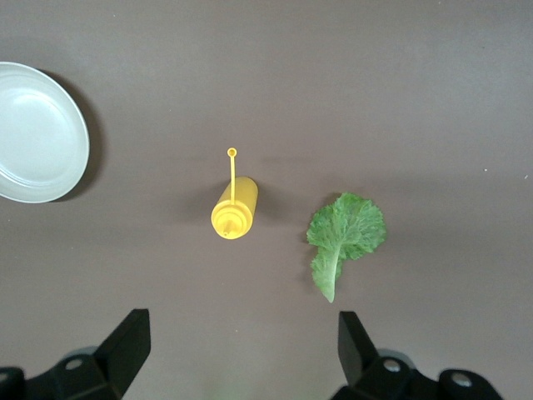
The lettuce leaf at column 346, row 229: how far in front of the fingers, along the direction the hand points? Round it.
Approximately 33 centimetres
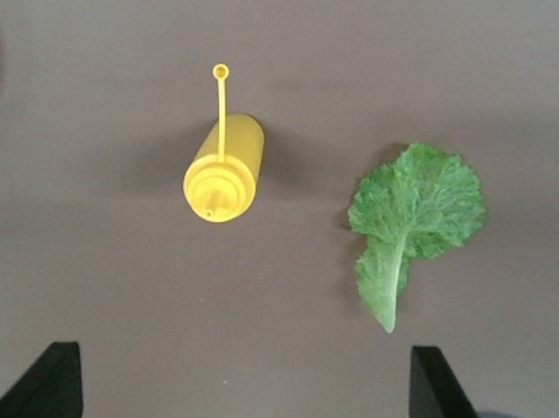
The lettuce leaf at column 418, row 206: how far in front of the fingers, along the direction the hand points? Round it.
Approximately 34 centimetres
